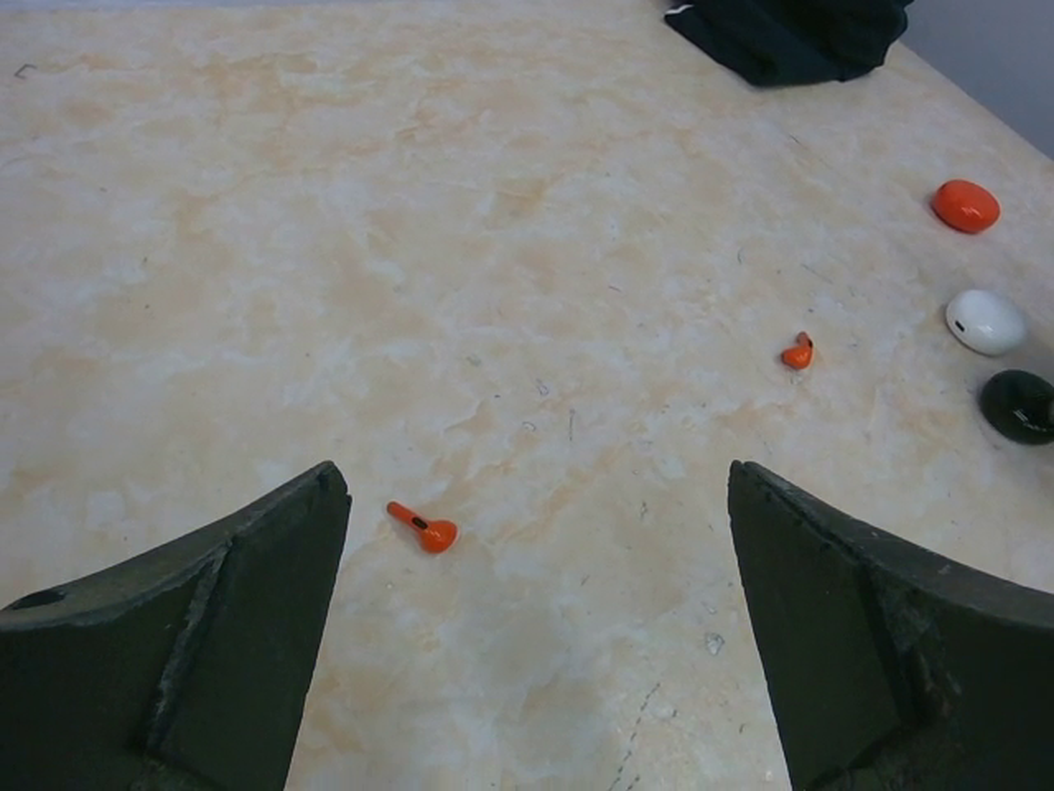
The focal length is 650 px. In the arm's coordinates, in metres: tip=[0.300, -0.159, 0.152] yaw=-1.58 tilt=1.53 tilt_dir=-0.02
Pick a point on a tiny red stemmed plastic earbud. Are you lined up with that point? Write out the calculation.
Tiny red stemmed plastic earbud: at (437, 536)
Where the gripper would land if it went straight down: (483, 651)
Gap right in the image ≈ -0.023 m
Gap up in the image ≈ 0.042 m
Image right, in the arm's axes = (cos(yaw), sin(yaw)) = (cos(-1.58), sin(-1.58)) = (-0.009, -1.000)
Image up, in the arm's axes = (-sin(yaw), cos(yaw)) = (1.000, -0.009)
Move = gap right · image right + gap up · image up = -0.023 · (-0.009, -1.000) + 0.042 · (1.000, -0.009) = (0.042, 0.023) m
Target = tip + move = (0.300, -0.159) + (0.042, 0.023) = (0.342, -0.136) m
Distance to move = √(0.042² + 0.023²) = 0.048 m
Lined up (within 0.02 m)? 0.048 ≥ 0.02, so no
